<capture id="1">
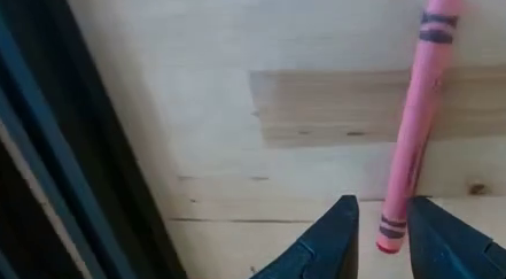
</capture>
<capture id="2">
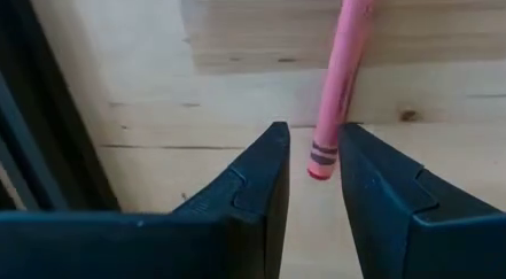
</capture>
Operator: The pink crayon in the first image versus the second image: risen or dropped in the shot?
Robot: Dropped.
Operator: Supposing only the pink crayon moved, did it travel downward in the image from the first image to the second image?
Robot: No.
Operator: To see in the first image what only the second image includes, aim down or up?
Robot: Down.
